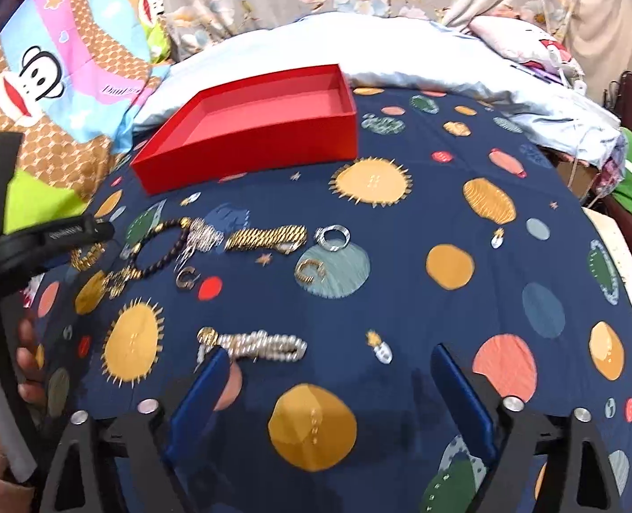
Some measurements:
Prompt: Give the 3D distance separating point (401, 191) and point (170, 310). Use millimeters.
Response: 205 millimeters

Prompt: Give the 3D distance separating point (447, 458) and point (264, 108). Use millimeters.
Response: 456 millimeters

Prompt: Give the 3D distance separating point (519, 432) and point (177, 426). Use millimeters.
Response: 96 millimeters

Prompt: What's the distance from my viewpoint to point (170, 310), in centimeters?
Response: 17.9 centimeters

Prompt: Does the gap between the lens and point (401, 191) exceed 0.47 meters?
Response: nope

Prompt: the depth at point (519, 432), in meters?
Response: 0.047 meters

